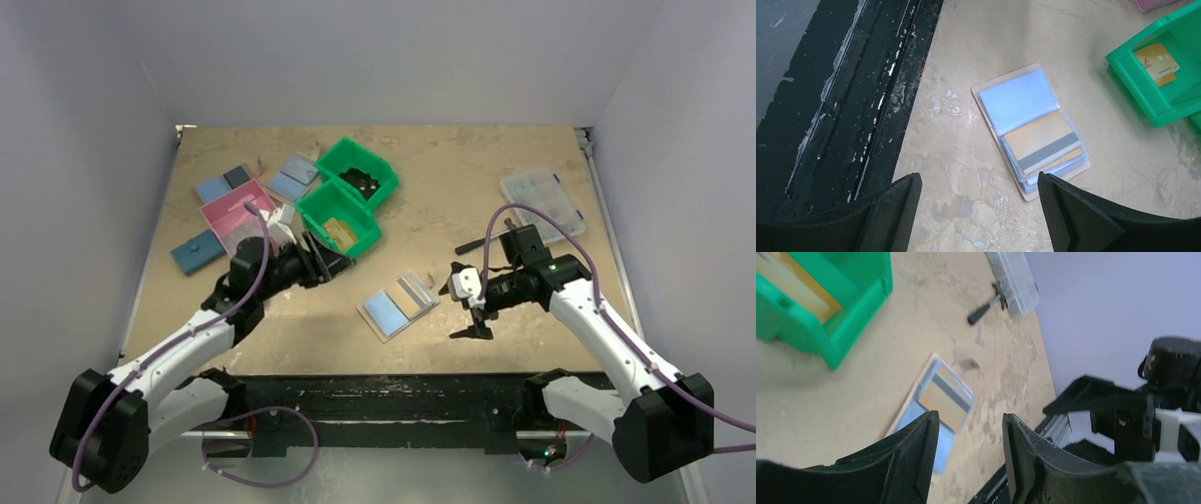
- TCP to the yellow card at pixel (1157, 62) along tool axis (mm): 248
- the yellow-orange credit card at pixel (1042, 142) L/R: right
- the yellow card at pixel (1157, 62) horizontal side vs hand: right
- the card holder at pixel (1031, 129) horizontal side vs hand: right
